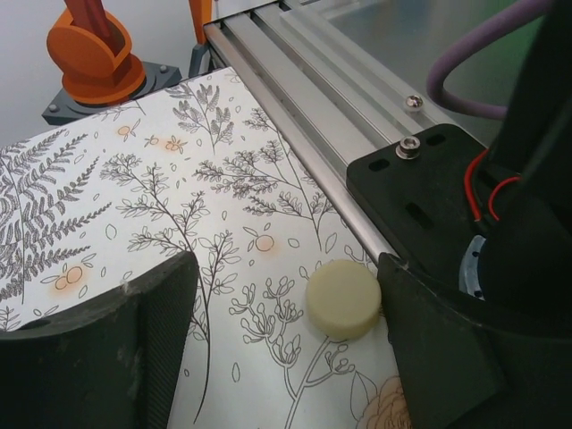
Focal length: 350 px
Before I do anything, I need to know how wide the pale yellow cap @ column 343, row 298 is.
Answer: 2.9 cm
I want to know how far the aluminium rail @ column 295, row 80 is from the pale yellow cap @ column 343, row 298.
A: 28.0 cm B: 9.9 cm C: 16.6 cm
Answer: C
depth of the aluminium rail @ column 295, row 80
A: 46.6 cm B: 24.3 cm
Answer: B
